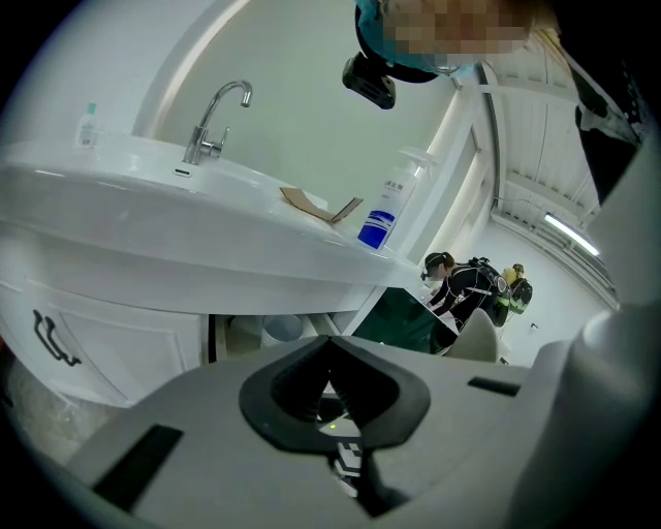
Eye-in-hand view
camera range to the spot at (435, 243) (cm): 199.3
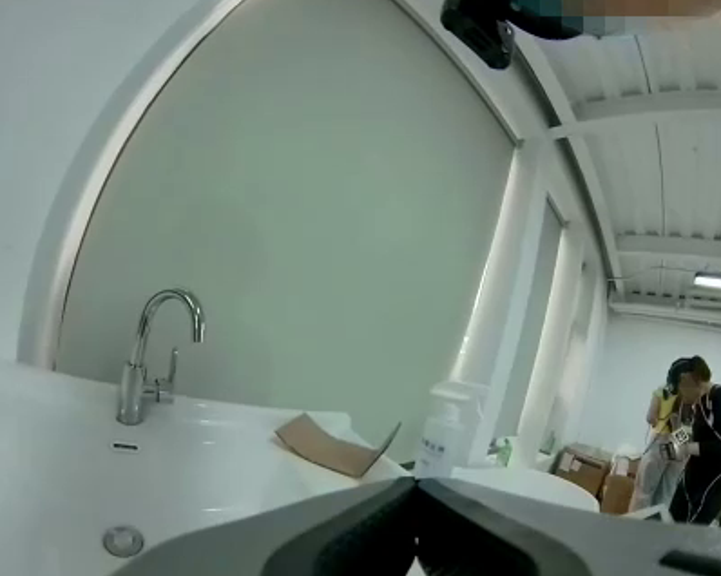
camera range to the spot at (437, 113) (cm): 121.6
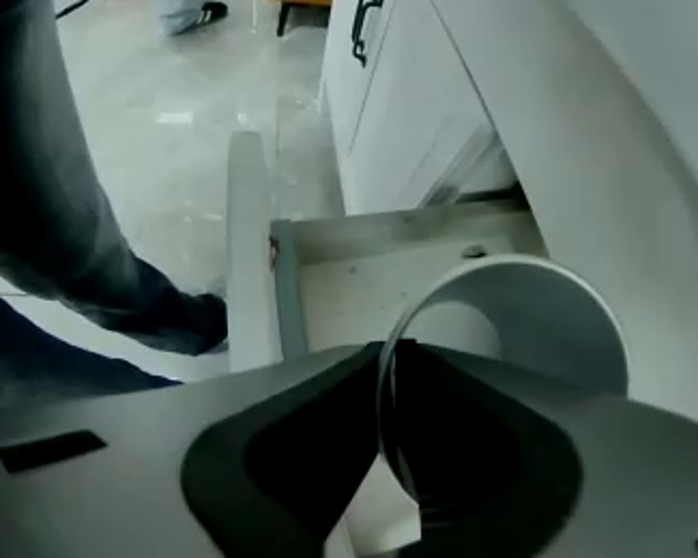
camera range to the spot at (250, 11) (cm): 94.2
